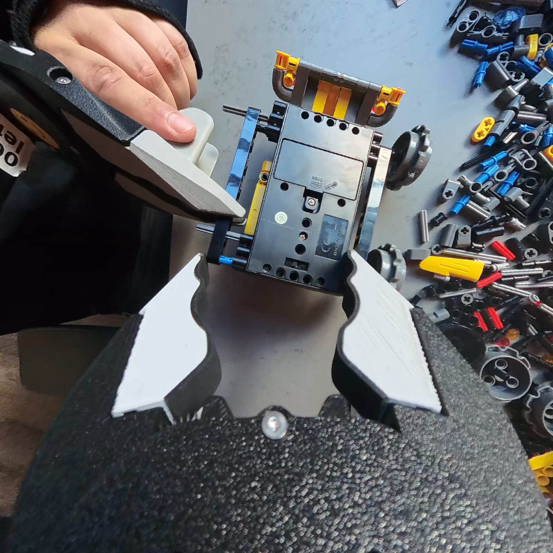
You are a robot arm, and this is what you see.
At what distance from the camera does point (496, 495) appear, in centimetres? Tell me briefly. Looking through the camera, point (496, 495) is about 4.5 cm away.
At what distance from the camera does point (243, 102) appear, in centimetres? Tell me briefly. Looking through the camera, point (243, 102) is about 20.3 cm away.
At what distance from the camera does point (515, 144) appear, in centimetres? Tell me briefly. Looking through the camera, point (515, 144) is about 15.6 cm away.
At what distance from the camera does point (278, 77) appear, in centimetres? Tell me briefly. Looking through the camera, point (278, 77) is about 14.6 cm away.
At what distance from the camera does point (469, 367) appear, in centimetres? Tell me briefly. Looking through the camera, point (469, 367) is about 7.0 cm away.
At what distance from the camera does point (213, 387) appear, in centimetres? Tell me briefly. Looking through the camera, point (213, 387) is about 7.5 cm away.
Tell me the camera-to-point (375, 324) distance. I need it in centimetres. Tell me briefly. The distance from the camera to point (375, 324) is 8.4 cm.
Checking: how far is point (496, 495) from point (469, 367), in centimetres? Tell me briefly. The distance of point (496, 495) from point (469, 367) is about 3.3 cm.
